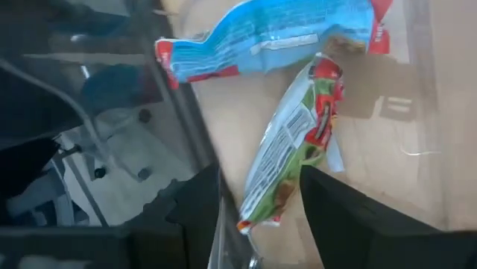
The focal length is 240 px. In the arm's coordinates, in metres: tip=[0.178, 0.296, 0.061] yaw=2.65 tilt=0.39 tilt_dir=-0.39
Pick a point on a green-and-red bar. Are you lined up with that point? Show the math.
Green-and-red bar: pixel (294, 146)
Going straight down, the gripper lands at: (276, 150)
Offset right in the image ~ 0.009 m
Offset up in the image ~ 0.004 m
Image right, in the arm's axes = (cos(yaw), sin(yaw)) = (cos(2.65), sin(2.65)) = (-0.882, 0.472)
Image up, in the arm's axes = (-sin(yaw), cos(yaw)) = (-0.472, -0.882)
Move = offset right * image right + offset up * image up = 0.009 * (-0.882, 0.472) + 0.004 * (-0.472, -0.882) = (-0.010, 0.001) m
Target = tip + move = (0.178, 0.296) + (-0.010, 0.001) = (0.168, 0.297) m
Length of the move = sqrt((-0.010)**2 + 0.001**2) = 0.010 m
Lined up (within 0.02 m)? 0.010 < 0.02, so yes
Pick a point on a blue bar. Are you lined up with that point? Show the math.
Blue bar: pixel (272, 33)
Going straight down, the gripper lands at: (276, 150)
Offset right in the image ~ -0.008 m
Offset up in the image ~ 0.058 m
Image right, in the arm's axes = (cos(yaw), sin(yaw)) = (cos(2.65), sin(2.65)) = (-0.882, 0.472)
Image up, in the arm's axes = (-sin(yaw), cos(yaw)) = (-0.472, -0.882)
Move = offset right * image right + offset up * image up = -0.008 * (-0.882, 0.472) + 0.058 * (-0.472, -0.882) = (-0.020, -0.055) m
Target = tip + move = (0.178, 0.296) + (-0.020, -0.055) = (0.158, 0.241) m
Length of the move = sqrt((-0.020)**2 + (-0.055)**2) = 0.059 m
Lined up (within 0.02 m)? 0.059 >= 0.02, so no
